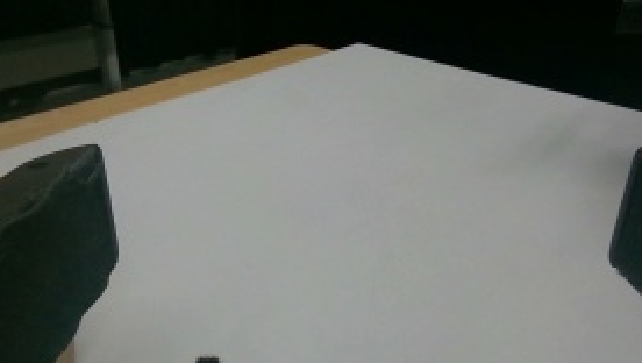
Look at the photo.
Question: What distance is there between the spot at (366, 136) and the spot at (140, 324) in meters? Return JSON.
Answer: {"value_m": 0.263}

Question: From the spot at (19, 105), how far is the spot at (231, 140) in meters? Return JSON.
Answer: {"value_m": 2.030}

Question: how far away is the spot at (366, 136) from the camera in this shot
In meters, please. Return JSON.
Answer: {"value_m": 0.446}

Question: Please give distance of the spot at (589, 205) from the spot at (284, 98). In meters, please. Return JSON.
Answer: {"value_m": 0.294}

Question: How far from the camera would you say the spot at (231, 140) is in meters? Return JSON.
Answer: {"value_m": 0.422}

